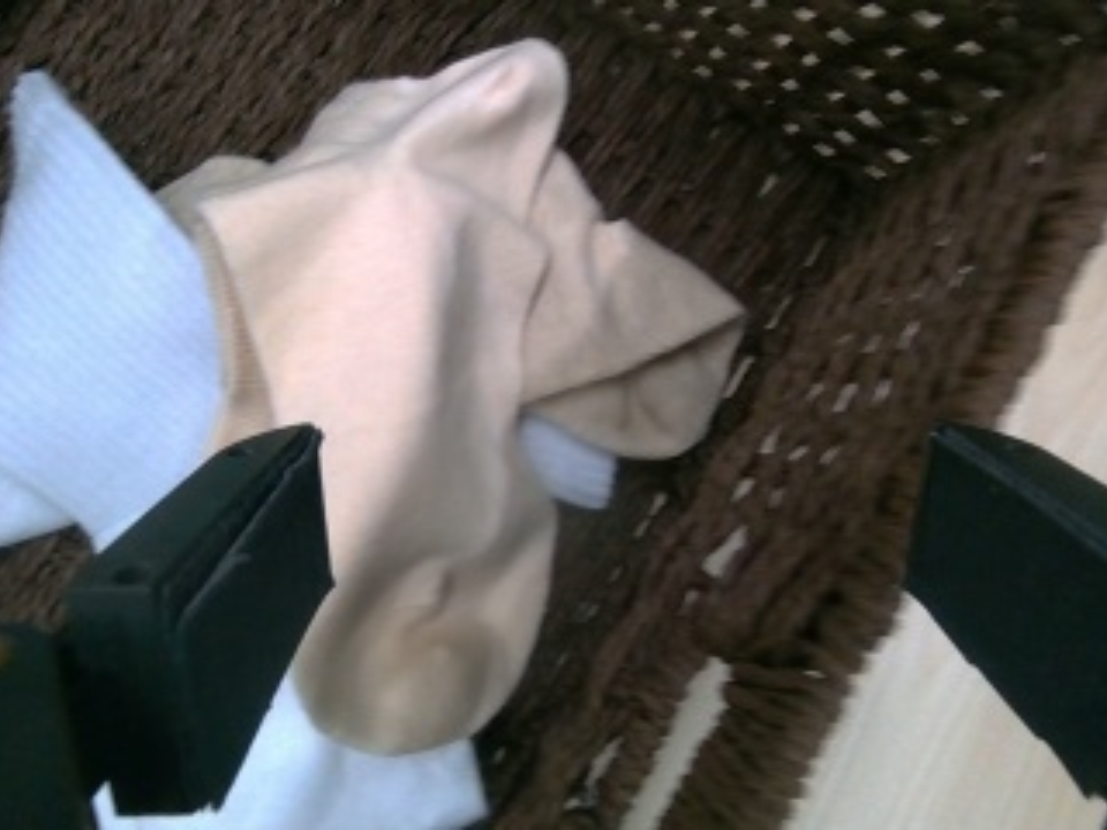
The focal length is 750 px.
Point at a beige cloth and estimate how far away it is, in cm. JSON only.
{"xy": [437, 295], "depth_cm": 16.3}
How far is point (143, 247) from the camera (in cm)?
17.1
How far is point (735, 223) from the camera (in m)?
0.232
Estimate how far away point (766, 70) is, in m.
0.210
